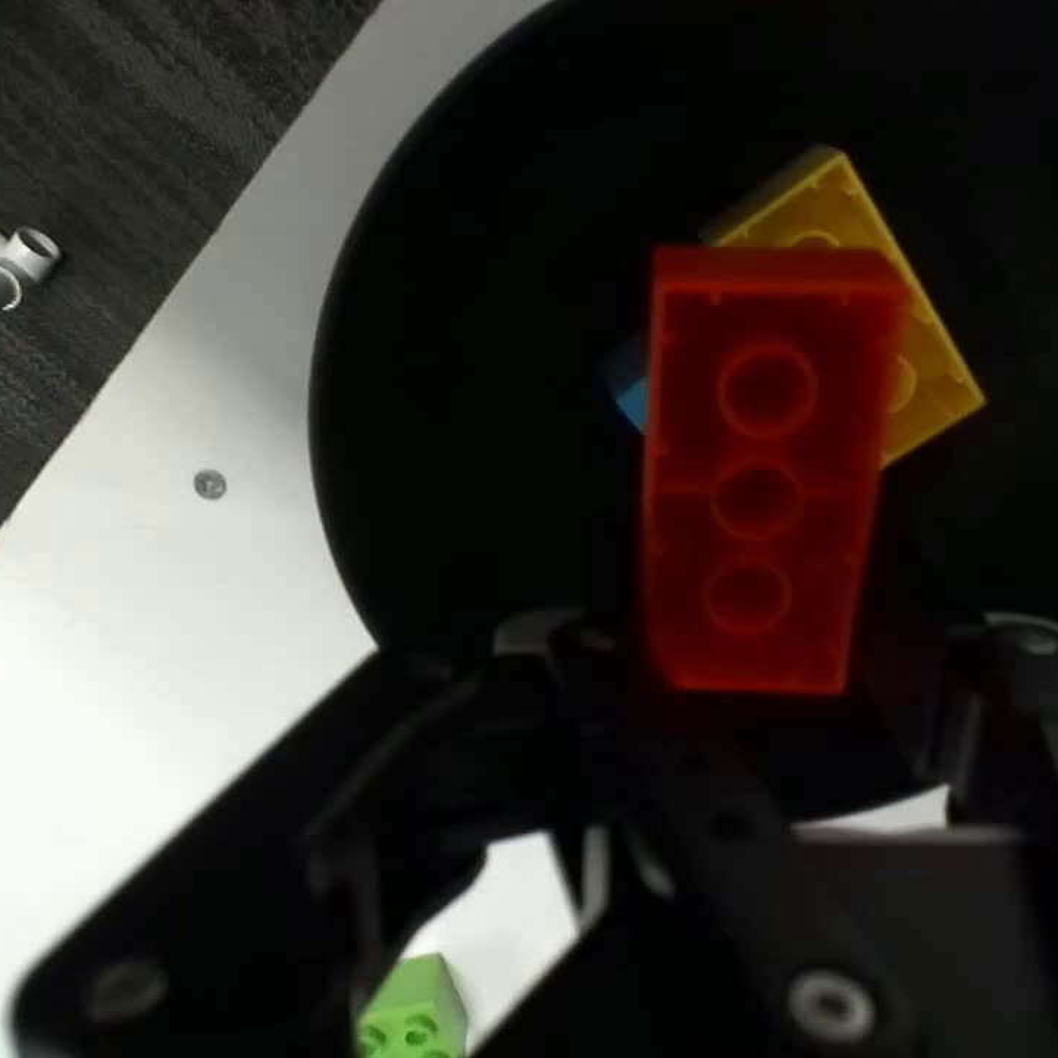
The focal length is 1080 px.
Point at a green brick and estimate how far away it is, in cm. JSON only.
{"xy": [413, 1014], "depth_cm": 33.1}
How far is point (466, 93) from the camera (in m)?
0.191
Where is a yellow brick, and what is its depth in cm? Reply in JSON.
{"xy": [927, 415], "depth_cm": 22.8}
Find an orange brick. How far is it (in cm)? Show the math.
Location: (764, 537)
Endpoints: (643, 464), (879, 476)
Apparent span = √((879 − 643)² + (476 − 464)²) = 236 px
Physical span ≈ 3.3 cm
Distance = focal length × physical span / apparent span = 1080 × 3.3 / 236 = 15.1 cm
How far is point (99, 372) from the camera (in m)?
1.167
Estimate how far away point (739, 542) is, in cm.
15.5
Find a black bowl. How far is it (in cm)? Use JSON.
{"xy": [443, 500], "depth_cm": 25.3}
